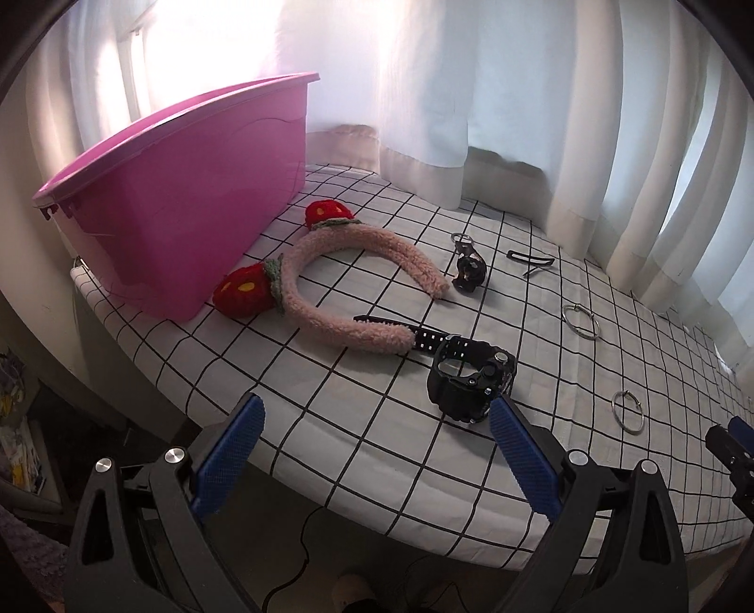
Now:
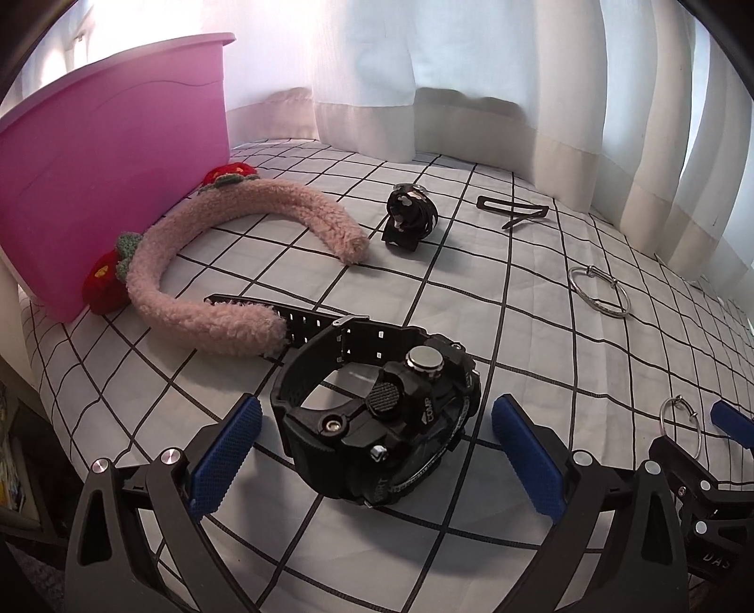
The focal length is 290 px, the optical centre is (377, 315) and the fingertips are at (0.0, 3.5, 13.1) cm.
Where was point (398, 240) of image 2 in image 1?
[463, 285]
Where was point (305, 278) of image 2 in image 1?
[409, 306]
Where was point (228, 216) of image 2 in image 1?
[335, 248]
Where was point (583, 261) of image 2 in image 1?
[573, 300]
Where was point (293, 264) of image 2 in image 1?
[398, 294]
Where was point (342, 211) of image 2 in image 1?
[431, 263]
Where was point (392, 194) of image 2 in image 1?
[465, 258]
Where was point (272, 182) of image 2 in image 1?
[373, 228]
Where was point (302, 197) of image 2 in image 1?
[399, 246]
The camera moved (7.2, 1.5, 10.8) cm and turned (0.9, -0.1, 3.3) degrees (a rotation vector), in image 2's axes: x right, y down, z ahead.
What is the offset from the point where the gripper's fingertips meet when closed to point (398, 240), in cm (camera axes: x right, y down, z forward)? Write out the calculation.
In image 1: (463, 285)
Lens distortion: small
Corrected for the turn = (463, 285) rotated by (-0.9, 0.1, -3.3) degrees = (462, 285)
Shift in x = 462 − 398 = 64 px
Pixels from centre = 462 − 377 = 85 px
Depth = (focal length × move right − pixels from centre × move ahead) / shift = (290 × 7.2 − 85 × 10.8) / 64 = (2088 − 918) / 64 = 1170 / 64 = 18.3 cm
Right of the camera = (x − centre x) × depth / focal length = (398 − 377) × 18.3 / 290 = 1.3 cm
Down from the camera = (y − centre y) × depth / focal length = (240 − 315) × 18.3 / 290 = -4.7 cm
From the fingertips = (right, down, depth) − fingertips = (1.3, -4.7, 18.3) − (0.0, 3.5, 13.1) = (1.3, -8.2, 5.2) cm
Between the fingers? no
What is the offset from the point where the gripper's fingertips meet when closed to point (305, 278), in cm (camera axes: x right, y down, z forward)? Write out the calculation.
In image 1: (409, 306)
Lens distortion: small
Corrected for the turn = (409, 306) rotated by (-0.9, 0.1, -3.3) degrees = (409, 309)
Shift in x = 409 − 305 = 104 px
Pixels from centre = 409 − 377 = 32 px
Depth = (focal length × move right − pixels from centre × move ahead) / shift = (290 × 7.2 − 32 × 10.8) / 104 = (2088 − 345.6) / 104 = 1742.4 / 104 = 16.8 cm
Right of the camera ≈ -4.3 cm
Down from the camera ≈ -2.2 cm
From the fingertips = (right, down, depth) − fingertips = (-4.3, -2.2, 16.8) − (0.0, 3.5, 13.1) = (-4.3, -5.7, 3.7) cm
Between the fingers? no
